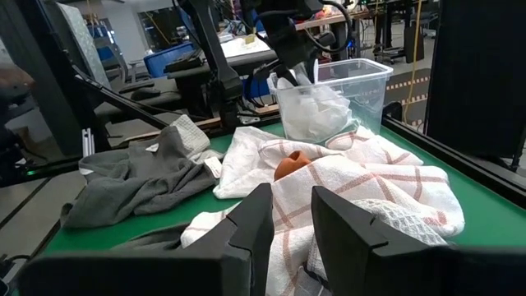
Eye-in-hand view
the orange cloth @ (297, 160) horizontal side vs hand:
Right
forward distance from the jaw tips along the tool axis to the orange cloth @ (297, 160):
19.8 centimetres
